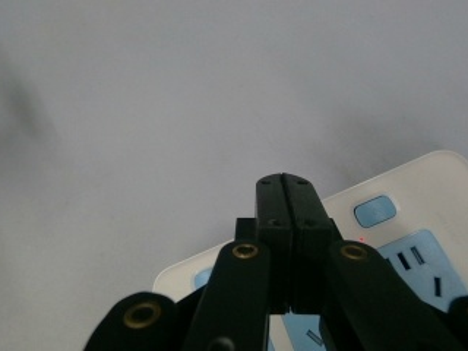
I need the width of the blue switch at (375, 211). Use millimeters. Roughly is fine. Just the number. 11
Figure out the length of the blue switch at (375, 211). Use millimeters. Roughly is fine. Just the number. 18
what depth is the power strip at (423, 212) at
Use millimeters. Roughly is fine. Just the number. 144
